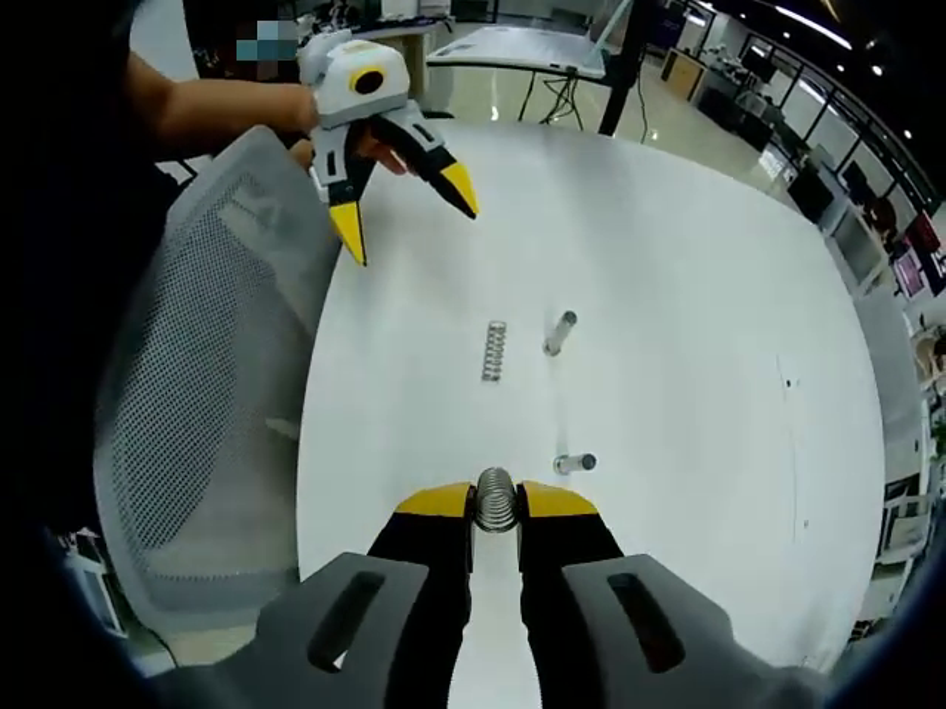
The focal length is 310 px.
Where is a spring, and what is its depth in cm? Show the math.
Location: (497, 328)
Edge pixels: (490, 379), (497, 321)
Apparent size = √((497 - 490)² + (379 - 321)²) = 58 px
Physical size ≈ 5.4 cm
Depth = focal length · physical size / apparent size = 310 · 5.4 / 58 = 28.9 cm
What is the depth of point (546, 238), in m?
0.333
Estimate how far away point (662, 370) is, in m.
0.278
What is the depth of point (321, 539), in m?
0.199
